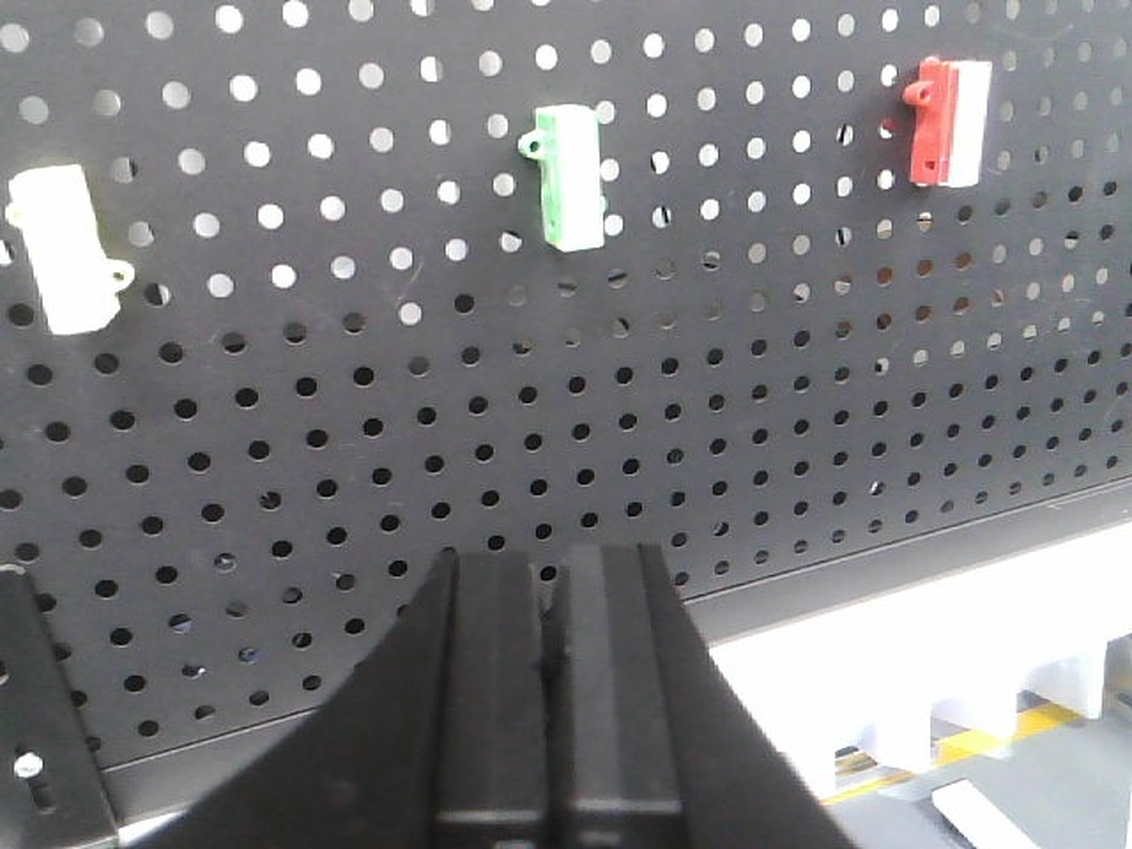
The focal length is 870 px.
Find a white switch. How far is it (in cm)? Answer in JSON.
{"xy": [64, 250], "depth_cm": 20.8}
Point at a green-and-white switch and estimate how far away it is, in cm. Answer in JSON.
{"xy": [570, 175], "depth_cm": 24.0}
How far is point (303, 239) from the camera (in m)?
0.24
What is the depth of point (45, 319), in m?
0.22
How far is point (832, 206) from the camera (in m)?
0.29
